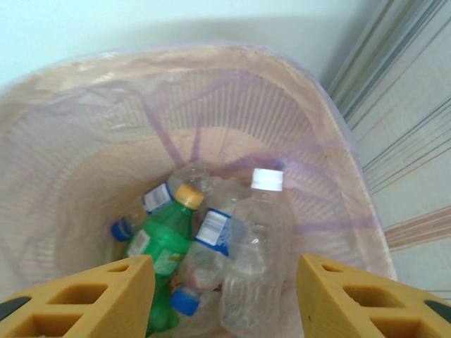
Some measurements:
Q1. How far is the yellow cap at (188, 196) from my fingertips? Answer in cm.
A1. The gap is 21 centimetres.

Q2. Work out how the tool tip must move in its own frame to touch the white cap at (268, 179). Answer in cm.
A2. Measured from the fingertips in gripper coordinates, the white cap at (268, 179) lies 4 centimetres right, 6 centimetres down and 17 centimetres forward.

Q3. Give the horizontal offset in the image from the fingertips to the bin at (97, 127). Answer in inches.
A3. 5 inches left, approximately.

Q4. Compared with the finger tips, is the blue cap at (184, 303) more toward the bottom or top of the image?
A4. The blue cap at (184, 303) is nearer the bottom of the image than the finger tips.

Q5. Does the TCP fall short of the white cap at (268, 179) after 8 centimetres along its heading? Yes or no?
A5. Yes

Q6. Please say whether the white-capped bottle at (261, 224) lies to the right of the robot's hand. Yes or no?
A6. Yes

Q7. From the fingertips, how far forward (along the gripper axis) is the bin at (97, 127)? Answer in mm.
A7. 173 millimetres from the fingertips.

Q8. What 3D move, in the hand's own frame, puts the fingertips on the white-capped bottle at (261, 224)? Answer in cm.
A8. The gripper should go 4 centimetres right, 11 centimetres down and 16 centimetres forward.

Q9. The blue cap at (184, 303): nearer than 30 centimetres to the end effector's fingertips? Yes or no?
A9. Yes

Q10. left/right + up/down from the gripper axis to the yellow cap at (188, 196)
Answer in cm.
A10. In the gripper's own frame, pointing the fingers straight at the yellow cap at (188, 196) calls for a shift of 4 centimetres left and 9 centimetres down.

